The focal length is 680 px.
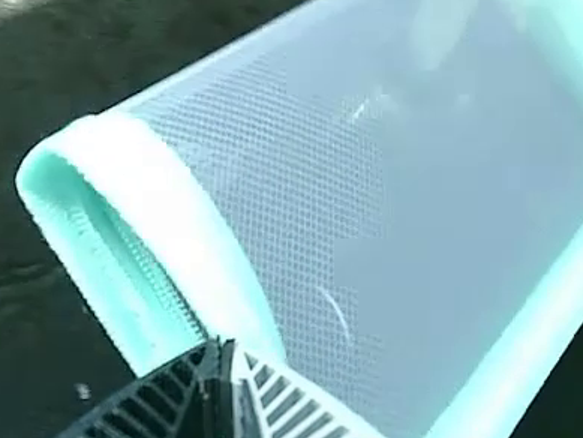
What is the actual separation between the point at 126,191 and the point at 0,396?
185 millimetres

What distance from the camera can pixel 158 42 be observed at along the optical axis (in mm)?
266

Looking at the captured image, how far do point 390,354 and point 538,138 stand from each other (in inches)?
4.03

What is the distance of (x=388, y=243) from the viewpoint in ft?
0.601

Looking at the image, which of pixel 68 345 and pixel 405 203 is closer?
pixel 405 203

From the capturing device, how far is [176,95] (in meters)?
0.162

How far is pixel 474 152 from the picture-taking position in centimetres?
21.3

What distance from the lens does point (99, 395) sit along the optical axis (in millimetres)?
271

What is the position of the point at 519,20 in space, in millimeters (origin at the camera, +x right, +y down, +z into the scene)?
(76, -66, 235)

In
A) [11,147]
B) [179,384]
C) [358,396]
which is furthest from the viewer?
[11,147]

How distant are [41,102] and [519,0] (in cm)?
17.9

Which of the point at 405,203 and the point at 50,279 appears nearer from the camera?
the point at 405,203

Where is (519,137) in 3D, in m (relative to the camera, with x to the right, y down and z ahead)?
(0.074, -0.026, 0.226)

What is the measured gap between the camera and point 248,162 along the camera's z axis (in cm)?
16.3

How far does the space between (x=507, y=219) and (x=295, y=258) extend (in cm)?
8.2

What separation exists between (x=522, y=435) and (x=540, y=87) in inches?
5.35

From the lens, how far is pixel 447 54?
0.218 m

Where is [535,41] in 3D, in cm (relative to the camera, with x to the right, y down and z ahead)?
(8.3, -6.0, 23.8)

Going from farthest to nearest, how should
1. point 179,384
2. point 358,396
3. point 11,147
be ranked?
point 11,147
point 358,396
point 179,384

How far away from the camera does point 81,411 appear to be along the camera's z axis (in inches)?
10.67

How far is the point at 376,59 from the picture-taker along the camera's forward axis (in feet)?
0.661

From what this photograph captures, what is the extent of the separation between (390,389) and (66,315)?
0.508 feet

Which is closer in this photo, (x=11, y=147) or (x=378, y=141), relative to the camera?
(x=378, y=141)
